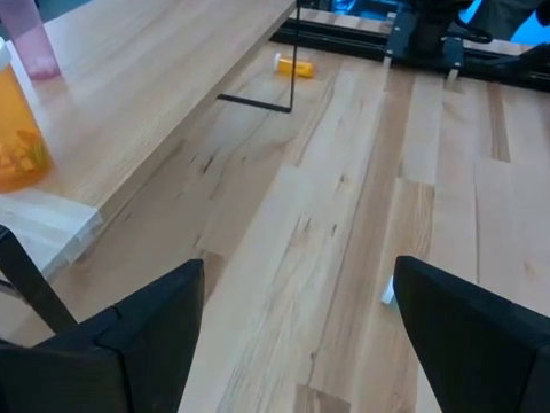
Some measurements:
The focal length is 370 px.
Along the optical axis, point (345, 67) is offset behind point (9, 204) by 17.5 inches.
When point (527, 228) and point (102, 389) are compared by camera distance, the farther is point (527, 228).
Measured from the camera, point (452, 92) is 22.9 inches away.
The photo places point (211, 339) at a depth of 11.4 inches.
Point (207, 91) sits 10.5 inches from the camera.
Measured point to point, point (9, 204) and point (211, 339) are 6.8 inches apart.
